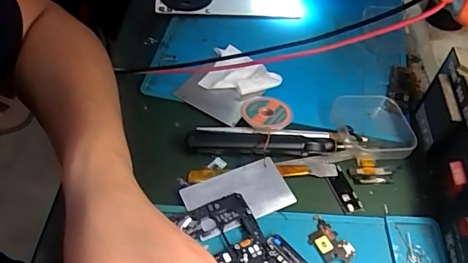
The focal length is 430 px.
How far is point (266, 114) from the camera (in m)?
0.369
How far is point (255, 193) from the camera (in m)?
0.330
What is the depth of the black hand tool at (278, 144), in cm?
35.9
